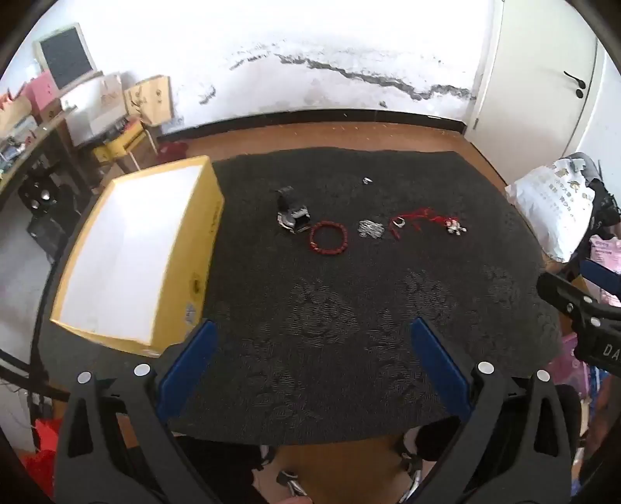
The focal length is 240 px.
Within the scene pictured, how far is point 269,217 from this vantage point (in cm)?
39.5

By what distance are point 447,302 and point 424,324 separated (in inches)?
9.91

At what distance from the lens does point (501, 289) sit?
0.991ft

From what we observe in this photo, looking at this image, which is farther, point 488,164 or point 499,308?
point 488,164

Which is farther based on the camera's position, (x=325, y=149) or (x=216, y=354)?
(x=325, y=149)

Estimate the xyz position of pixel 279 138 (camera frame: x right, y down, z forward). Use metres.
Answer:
(-0.200, -0.729, 1.404)

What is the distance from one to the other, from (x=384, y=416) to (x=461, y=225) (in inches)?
13.83

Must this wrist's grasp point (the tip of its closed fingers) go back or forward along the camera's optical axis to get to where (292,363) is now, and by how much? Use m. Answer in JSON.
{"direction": "forward", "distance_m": 0.130}

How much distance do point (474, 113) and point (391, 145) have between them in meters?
0.861

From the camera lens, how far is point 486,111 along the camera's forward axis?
1.153 meters

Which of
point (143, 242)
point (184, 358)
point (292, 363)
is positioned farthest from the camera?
point (143, 242)

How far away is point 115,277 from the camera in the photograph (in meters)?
0.326

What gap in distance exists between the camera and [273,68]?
1.164 meters

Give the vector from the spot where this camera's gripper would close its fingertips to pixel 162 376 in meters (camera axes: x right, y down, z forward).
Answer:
(-0.052, 0.009, -0.067)

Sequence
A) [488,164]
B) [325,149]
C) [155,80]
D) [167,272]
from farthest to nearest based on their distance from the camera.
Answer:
[488,164] > [155,80] > [325,149] > [167,272]

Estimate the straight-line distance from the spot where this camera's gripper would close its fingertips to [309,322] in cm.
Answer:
17.0

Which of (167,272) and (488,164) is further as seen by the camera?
(488,164)

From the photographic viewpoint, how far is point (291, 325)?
0.290m

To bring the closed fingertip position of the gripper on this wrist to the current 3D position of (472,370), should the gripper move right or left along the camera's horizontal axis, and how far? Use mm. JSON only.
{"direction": "right", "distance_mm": 58}

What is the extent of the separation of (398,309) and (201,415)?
0.290m

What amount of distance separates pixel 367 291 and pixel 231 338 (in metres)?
0.190

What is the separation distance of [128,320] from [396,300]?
0.406m

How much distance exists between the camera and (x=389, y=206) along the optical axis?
1.330 ft

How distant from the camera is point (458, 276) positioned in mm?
321

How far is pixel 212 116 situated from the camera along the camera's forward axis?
137.9 centimetres

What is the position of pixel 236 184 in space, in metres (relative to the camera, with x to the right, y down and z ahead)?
(-0.148, -0.134, 0.449)

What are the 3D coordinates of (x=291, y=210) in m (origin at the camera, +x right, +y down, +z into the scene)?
(-0.029, -0.062, 0.360)
